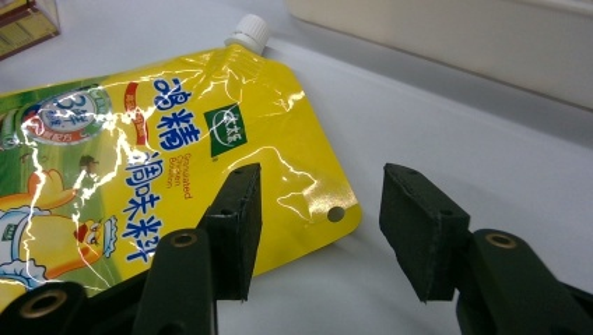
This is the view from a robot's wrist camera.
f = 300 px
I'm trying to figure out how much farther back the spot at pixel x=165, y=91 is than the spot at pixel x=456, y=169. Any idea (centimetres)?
3.7
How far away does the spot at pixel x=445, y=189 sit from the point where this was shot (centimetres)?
13.1
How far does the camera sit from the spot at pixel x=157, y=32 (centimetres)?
22.0
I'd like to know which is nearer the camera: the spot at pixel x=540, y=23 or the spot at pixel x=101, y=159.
spot at pixel x=540, y=23
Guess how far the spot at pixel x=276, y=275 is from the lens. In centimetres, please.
12.6
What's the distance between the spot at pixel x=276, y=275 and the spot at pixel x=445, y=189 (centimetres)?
8.1
